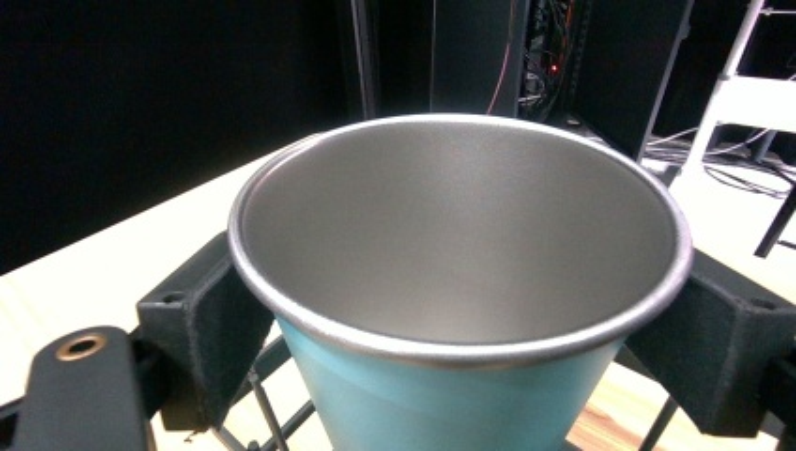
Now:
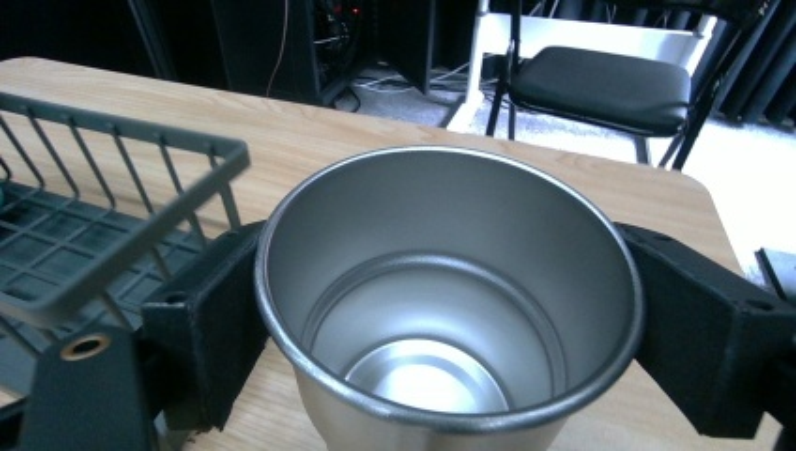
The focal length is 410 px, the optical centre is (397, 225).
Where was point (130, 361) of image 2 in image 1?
on the gripper
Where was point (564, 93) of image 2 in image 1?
out of view
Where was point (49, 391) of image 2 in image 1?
on the gripper
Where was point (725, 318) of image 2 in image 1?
on the gripper
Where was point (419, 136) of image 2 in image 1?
out of view
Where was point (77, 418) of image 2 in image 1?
on the gripper
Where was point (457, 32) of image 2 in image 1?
[673, 94]
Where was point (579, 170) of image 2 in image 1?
out of view
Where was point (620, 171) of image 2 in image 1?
out of view
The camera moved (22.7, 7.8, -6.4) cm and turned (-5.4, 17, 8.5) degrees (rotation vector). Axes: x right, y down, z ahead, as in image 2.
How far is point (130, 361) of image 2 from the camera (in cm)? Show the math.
In image 1: it moves with the camera, so can't triangulate
Depth ≈ 5.5 cm
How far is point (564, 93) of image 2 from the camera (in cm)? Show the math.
In image 1: out of view, so can't triangulate
Depth ≈ 86.8 cm
